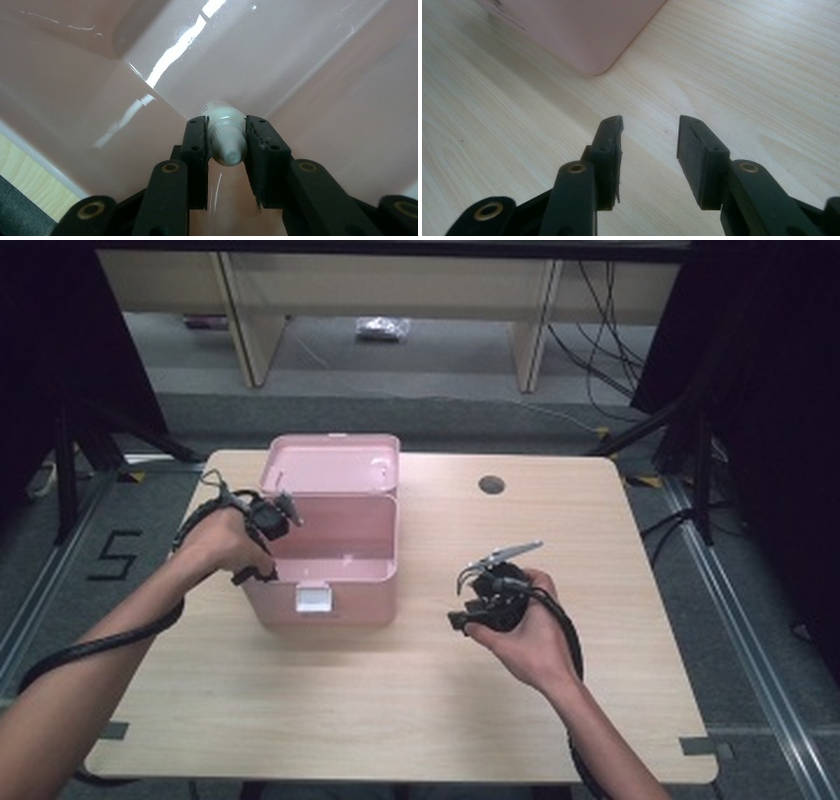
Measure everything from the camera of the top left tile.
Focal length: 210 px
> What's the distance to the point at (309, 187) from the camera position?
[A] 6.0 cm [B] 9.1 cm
[A]
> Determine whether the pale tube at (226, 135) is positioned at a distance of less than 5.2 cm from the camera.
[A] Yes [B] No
[B]
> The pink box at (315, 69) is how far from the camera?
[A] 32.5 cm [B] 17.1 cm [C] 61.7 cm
[B]
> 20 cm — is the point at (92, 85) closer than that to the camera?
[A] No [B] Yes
[B]
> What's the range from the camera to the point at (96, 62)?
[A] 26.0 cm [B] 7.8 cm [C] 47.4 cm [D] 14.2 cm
[D]
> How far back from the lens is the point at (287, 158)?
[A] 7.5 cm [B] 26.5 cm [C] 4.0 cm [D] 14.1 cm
[A]
